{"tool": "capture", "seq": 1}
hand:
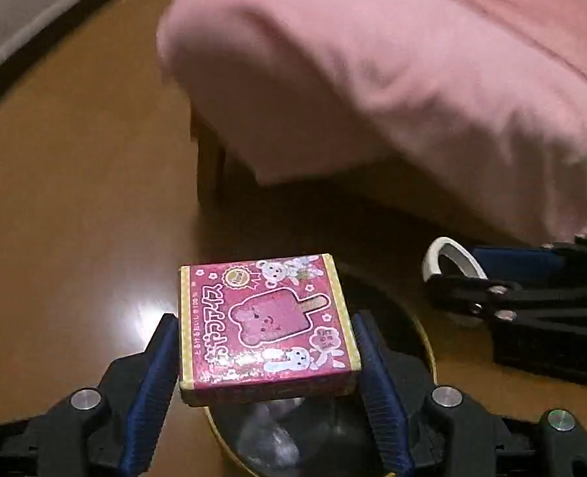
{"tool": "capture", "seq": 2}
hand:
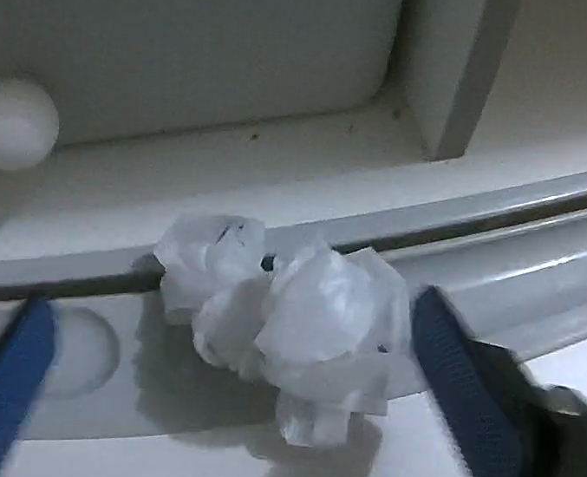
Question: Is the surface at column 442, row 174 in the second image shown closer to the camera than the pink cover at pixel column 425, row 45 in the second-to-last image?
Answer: Yes.

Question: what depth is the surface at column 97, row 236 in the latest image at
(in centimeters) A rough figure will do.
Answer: Roughly 15 centimeters.

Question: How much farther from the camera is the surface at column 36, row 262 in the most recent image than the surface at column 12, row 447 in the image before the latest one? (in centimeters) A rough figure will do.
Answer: 9 centimeters.

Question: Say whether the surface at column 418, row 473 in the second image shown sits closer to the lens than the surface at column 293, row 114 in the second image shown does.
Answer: Yes.

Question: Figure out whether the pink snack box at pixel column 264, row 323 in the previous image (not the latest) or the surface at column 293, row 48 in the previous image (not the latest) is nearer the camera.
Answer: The pink snack box at pixel column 264, row 323 in the previous image (not the latest).

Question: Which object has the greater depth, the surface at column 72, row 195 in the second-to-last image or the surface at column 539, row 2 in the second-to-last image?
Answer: The surface at column 539, row 2 in the second-to-last image.

